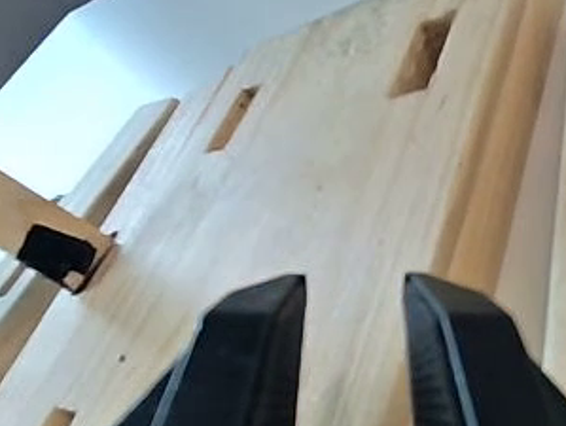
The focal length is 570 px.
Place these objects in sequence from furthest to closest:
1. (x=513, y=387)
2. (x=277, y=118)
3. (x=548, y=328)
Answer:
(x=277, y=118) → (x=548, y=328) → (x=513, y=387)

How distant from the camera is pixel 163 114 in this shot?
0.983 ft

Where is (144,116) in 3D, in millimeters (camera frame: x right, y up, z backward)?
(-71, 49, -313)

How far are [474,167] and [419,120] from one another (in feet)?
0.09

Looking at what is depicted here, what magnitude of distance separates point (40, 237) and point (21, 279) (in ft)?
0.20

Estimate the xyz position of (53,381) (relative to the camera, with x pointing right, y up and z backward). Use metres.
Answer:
(-0.071, -0.053, -0.183)

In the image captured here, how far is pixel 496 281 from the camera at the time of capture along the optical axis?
12.6cm

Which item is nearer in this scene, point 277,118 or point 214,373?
point 214,373

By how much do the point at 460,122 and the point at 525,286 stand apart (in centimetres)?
4.2

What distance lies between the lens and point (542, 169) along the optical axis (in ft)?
0.46

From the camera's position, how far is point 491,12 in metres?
0.16

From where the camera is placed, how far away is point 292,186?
167 millimetres

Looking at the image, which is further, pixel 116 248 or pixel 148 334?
pixel 116 248

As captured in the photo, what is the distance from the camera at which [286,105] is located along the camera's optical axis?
204 millimetres

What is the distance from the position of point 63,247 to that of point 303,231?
0.11 meters

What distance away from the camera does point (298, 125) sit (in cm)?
18.9

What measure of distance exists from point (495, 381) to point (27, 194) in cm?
19.7

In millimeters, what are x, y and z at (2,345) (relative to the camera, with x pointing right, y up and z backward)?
(-117, -57, -251)

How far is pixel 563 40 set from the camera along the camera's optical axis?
6.54 inches

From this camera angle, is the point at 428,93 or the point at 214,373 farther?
the point at 428,93

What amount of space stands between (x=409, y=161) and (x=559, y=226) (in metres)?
0.04

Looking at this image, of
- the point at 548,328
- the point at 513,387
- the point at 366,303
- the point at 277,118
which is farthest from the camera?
the point at 277,118

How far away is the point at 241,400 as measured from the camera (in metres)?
0.07
